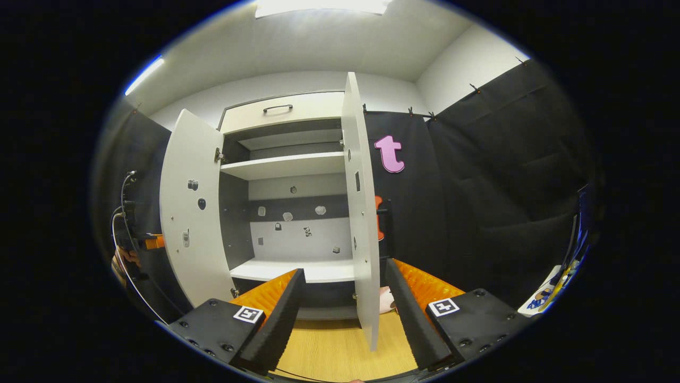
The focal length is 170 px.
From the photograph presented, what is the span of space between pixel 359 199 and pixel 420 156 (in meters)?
0.933

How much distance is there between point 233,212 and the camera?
0.615m

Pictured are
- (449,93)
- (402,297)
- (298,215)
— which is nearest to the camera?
(402,297)

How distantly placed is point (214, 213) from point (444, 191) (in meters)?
1.287

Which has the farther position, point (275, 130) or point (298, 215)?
point (298, 215)

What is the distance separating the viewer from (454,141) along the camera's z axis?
3.252 ft

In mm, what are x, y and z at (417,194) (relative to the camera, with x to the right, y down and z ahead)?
(482, -5, 993)

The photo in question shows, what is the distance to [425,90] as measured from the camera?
1.681 m

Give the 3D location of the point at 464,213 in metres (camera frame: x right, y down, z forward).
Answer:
(0.806, 0.128, 0.896)

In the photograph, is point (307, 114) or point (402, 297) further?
point (307, 114)

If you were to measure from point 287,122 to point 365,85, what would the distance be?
1.795 meters

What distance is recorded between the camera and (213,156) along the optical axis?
0.468 metres

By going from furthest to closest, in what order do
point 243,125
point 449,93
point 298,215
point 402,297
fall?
point 449,93 > point 298,215 > point 243,125 > point 402,297

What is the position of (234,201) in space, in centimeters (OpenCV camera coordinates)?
(-45.8, 3.0, 62.7)

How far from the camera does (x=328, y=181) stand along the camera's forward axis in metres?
0.805

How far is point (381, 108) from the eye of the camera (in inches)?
65.69

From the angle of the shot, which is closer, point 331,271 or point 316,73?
point 331,271

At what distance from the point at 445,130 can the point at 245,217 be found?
1484 millimetres

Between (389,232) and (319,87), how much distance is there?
185.0cm

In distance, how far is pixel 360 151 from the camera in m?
0.272

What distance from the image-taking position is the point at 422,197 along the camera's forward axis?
99.2 centimetres

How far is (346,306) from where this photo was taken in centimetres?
62.2

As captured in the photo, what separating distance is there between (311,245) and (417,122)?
1.188m
